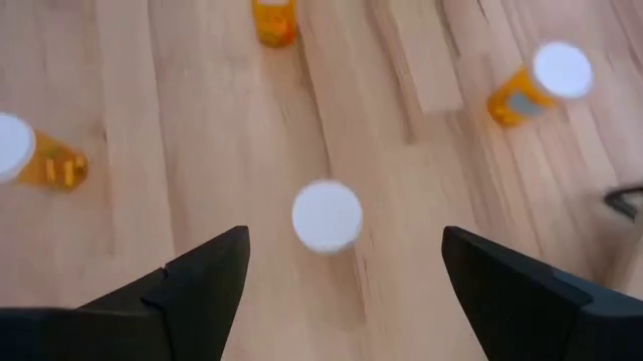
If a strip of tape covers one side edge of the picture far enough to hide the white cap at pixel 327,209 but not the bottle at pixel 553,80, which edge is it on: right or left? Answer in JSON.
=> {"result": "left"}
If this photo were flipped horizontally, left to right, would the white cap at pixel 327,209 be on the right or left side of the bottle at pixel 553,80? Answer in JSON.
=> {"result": "right"}
